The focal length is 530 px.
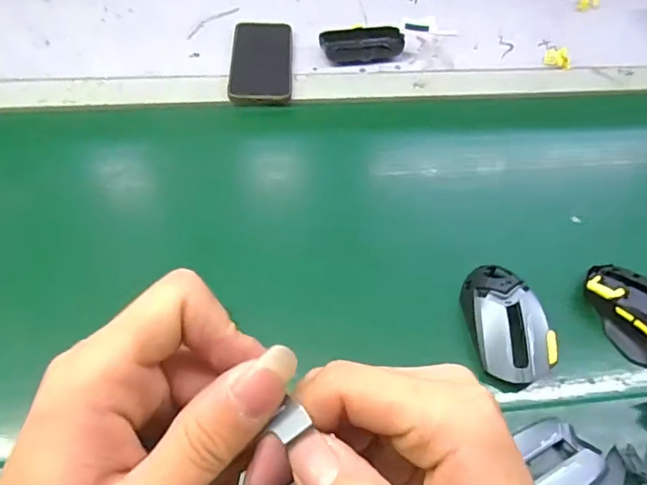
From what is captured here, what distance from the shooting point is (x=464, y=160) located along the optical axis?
1.962 feet

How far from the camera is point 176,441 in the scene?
0.157 metres

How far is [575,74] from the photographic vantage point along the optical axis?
697 mm

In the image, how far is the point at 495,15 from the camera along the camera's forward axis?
78.0cm

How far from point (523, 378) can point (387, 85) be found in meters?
0.403

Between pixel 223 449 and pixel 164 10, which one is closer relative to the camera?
pixel 223 449

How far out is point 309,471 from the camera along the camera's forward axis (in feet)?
0.521

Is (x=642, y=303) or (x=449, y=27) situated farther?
(x=449, y=27)

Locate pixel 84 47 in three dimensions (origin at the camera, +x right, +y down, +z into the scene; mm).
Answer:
(-309, -253, 700)

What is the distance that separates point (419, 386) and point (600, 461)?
0.313 meters

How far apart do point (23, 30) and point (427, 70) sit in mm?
537

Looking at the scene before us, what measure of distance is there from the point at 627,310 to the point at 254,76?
1.606ft

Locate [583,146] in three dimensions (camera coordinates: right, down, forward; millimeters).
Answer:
(294, -108, 586)

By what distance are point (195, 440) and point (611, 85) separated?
72.5 centimetres

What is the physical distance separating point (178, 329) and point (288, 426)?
45 mm

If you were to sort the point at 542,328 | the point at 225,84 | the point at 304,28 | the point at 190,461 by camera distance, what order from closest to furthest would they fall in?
the point at 190,461, the point at 542,328, the point at 225,84, the point at 304,28

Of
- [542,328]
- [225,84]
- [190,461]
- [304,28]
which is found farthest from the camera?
[304,28]

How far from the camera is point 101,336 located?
0.163 metres

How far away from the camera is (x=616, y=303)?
469mm

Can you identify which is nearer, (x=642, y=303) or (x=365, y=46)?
(x=642, y=303)

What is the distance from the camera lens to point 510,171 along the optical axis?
59.1 centimetres

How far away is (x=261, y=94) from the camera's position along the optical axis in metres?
0.650

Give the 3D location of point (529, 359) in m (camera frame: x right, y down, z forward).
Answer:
(0.174, 0.099, 0.440)
